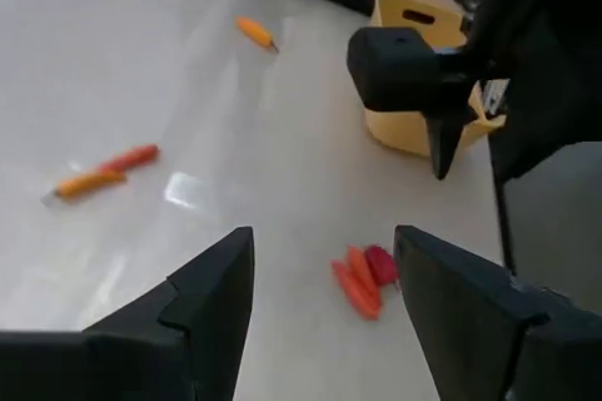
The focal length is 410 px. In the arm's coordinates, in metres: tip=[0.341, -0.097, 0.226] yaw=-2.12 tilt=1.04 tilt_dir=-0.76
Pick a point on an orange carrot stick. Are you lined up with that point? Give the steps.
Orange carrot stick: pixel (361, 300)
Going straight down, the gripper lands at: (195, 393)
Offset right in the picture ≈ 0.126 m
Offset up in the picture ≈ 0.075 m
Picture right, in the arm's axes = (cos(yaw), sin(yaw)) = (cos(-2.12), sin(-2.12)) = (-0.522, -0.853)
Picture up, in the arm's axes = (-sin(yaw), cos(yaw)) = (0.853, -0.522)
Move = offset right * picture right + offset up * picture up = 0.126 * (-0.522, -0.853) + 0.075 * (0.853, -0.522) = (-0.002, -0.147) m
Target = tip + move = (0.341, -0.097) + (-0.002, -0.147) = (0.339, -0.244) m
Distance to move = sqrt((-0.002)^2 + (-0.147)^2) = 0.147 m
Lined up (within 0.02 m)? 0.147 >= 0.02, so no
